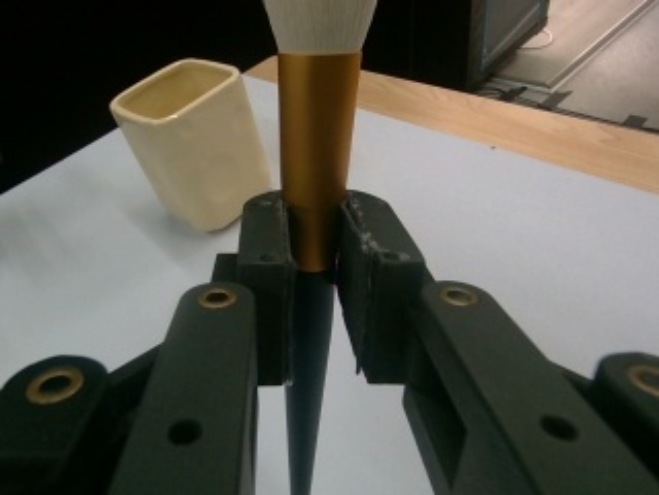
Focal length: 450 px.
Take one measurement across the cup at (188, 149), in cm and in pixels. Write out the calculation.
Real size ≈ 9.7 cm
Edge pixels: (144, 172), (253, 118)
Apparent size = √((253 - 144)² + (172 - 118)²) = 122 px
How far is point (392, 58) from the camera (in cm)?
149.5
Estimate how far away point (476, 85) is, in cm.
164.4
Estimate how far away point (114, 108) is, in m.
0.329
